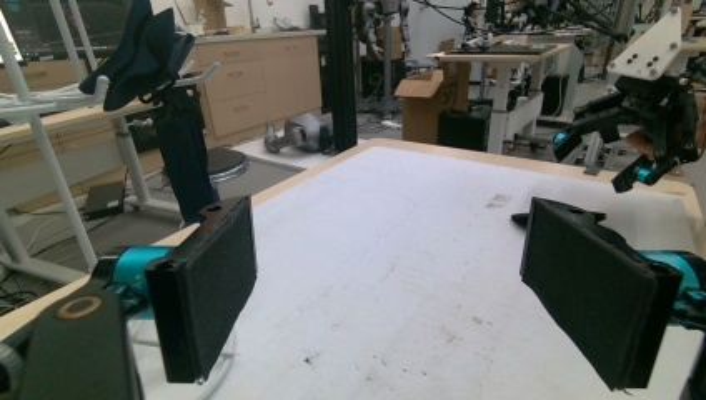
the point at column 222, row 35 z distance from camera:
108.4 inches
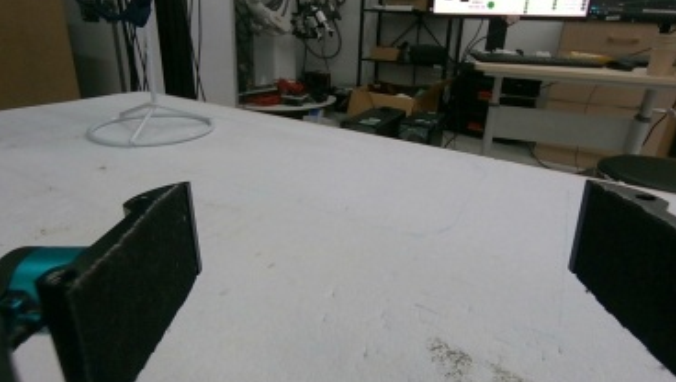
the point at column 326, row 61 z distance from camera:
138.5 inches
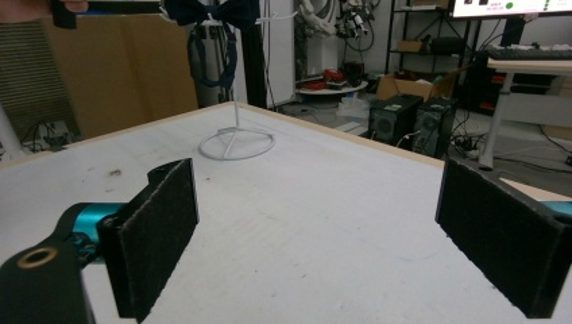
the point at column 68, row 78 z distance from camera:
65.5 inches
